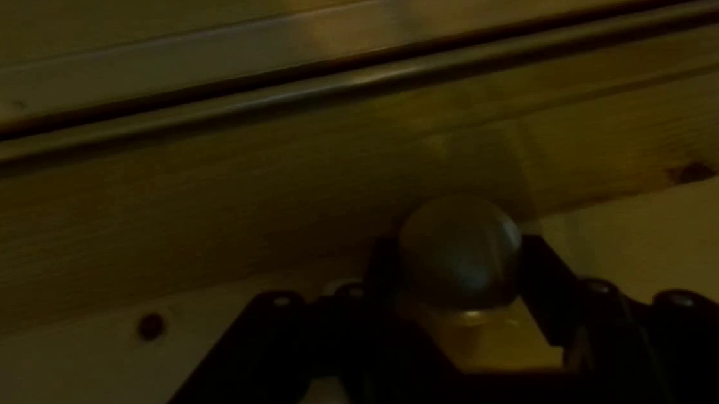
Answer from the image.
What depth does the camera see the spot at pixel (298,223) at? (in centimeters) approx. 20.6 centimeters
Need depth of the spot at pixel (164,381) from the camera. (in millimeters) approx. 183 millimeters
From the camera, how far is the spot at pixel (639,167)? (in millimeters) approx. 201 millimeters
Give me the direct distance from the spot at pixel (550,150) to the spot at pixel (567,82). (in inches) approx. 1.3 inches
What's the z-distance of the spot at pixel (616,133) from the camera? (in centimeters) approx. 20.4 centimeters
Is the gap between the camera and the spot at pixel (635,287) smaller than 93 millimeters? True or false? false
